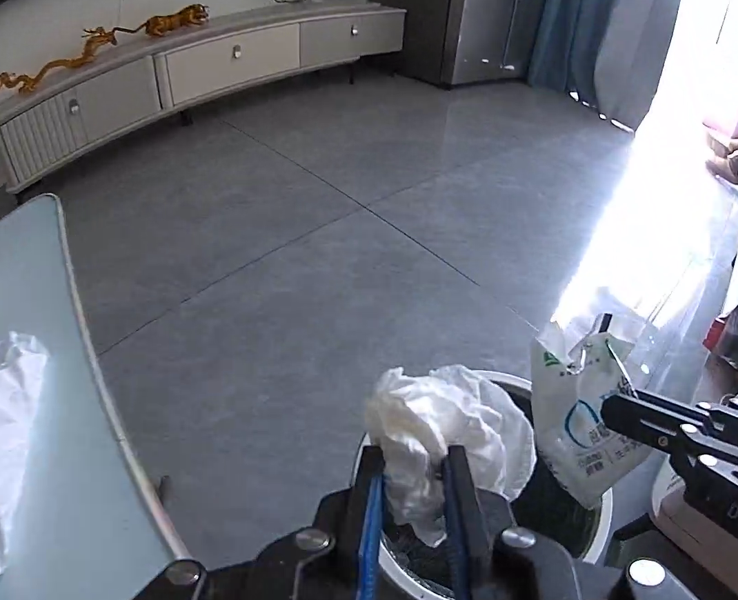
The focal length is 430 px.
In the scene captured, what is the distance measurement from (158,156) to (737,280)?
1.796 metres

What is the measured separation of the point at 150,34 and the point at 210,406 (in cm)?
143.0

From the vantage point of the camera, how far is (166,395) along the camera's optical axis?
0.684 m

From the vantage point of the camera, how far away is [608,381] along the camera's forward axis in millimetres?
176

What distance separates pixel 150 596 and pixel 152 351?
2.619ft

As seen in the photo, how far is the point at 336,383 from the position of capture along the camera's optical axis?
0.710 meters

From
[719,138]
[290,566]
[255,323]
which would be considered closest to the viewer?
[290,566]

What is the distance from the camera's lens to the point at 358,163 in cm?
124.6

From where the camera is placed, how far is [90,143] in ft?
3.868

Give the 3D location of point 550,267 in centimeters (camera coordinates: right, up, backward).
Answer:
(42.9, 8.4, -94.2)

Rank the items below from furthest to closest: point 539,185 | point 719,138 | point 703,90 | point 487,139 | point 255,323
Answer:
point 703,90 → point 719,138 → point 487,139 → point 539,185 → point 255,323

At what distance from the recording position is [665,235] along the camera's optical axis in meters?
1.105

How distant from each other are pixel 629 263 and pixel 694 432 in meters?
1.038

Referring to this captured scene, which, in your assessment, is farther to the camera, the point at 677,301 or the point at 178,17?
the point at 178,17

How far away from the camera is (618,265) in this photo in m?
0.971

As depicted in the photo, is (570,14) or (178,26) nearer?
(178,26)

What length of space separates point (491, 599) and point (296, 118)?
1655 mm

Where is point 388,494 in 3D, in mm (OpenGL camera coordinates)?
(5, -52, -105)

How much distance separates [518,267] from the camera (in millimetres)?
933

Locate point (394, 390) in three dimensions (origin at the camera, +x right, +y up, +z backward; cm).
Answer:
(0.7, -2.6, -11.9)

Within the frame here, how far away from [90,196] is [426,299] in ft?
3.803

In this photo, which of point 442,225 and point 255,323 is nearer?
point 255,323

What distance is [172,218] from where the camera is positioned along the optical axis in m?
1.053
